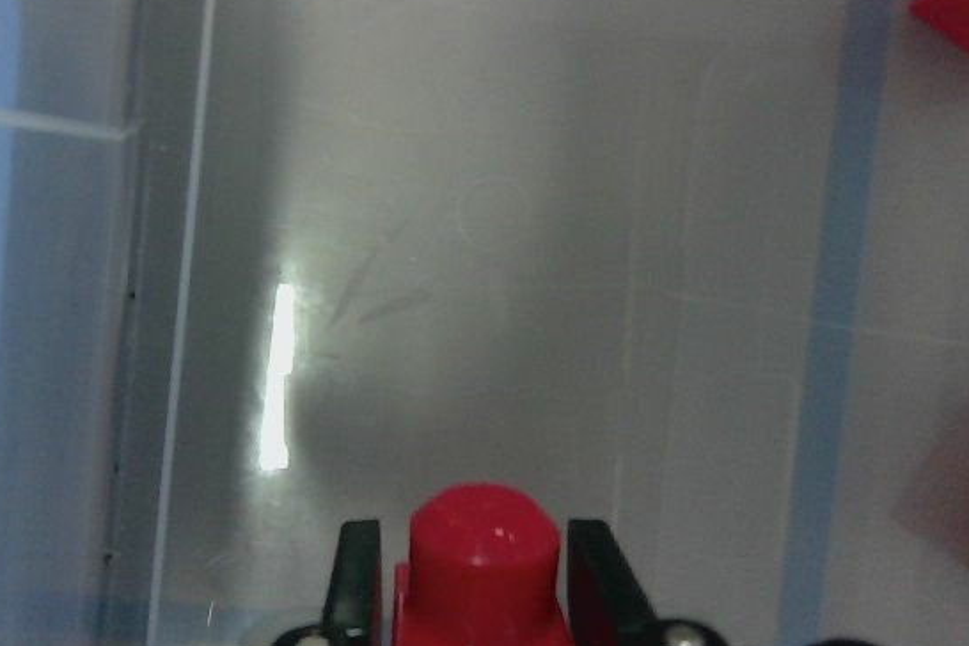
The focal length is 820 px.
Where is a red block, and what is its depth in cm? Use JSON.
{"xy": [478, 616], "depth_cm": 12.6}
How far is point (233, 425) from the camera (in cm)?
18.6
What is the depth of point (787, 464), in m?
0.187
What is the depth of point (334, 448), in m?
0.186
